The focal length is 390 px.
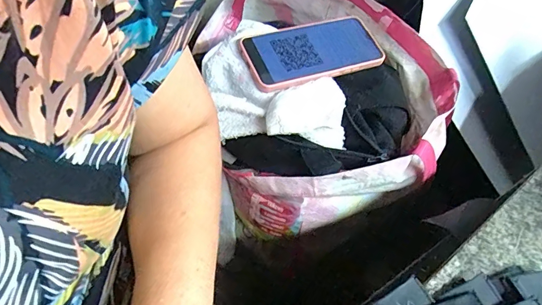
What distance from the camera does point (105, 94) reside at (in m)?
0.218

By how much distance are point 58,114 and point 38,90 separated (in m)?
0.015

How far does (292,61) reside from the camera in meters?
0.447

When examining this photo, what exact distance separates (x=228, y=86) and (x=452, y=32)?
0.445 meters

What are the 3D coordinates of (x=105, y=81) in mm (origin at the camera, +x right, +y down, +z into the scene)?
(-90, -39, 213)

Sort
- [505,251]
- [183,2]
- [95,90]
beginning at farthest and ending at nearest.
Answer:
[505,251] → [183,2] → [95,90]

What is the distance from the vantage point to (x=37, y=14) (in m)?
0.188

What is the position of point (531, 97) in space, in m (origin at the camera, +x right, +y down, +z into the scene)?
(0.634, -0.134, 0.939)

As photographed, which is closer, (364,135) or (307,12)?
(364,135)

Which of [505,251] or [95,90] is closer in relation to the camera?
[95,90]

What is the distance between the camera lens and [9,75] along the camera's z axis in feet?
0.625

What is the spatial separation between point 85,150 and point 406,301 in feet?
0.725

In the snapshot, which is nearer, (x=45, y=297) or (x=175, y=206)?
(x=45, y=297)

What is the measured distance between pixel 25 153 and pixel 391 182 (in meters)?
0.328

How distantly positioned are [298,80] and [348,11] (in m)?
0.184

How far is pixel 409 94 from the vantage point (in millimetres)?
494

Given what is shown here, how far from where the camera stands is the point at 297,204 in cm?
41.7

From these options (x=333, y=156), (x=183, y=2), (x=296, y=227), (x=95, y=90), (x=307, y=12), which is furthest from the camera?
(x=307, y=12)

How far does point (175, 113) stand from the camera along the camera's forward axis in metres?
0.303

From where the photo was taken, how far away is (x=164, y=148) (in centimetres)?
31.7

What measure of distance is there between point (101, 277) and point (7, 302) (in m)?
0.070

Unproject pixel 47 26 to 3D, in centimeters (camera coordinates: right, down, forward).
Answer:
(-10.9, -6.1, 19.2)

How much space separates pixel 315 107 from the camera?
42.8 centimetres
